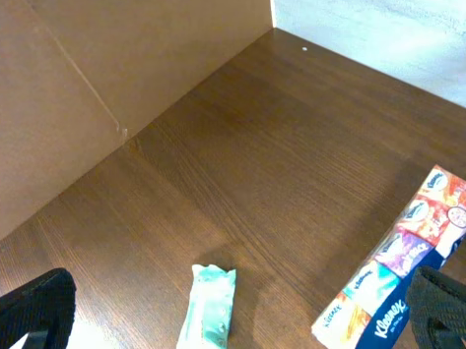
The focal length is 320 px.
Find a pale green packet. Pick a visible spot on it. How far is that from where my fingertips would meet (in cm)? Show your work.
Where the fingertips would meet: pixel (250, 285), depth: about 9.5 cm
Pale green packet: pixel (208, 319), depth: about 38.1 cm
Forward = object depth - fingertip depth = 38.1 - 9.5 = 28.6 cm
Right of the fingertips: about -5.3 cm
Down from the fingertips: about 14.1 cm
Straight-line distance = sqrt(forward^2 + right^2 + down^2) = sqrt(28.6^2 + (-5.3)^2 + 14.1^2) = 32.3 cm
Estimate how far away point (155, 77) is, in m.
0.583
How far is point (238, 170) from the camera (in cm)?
53.9
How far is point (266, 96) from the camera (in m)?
0.622
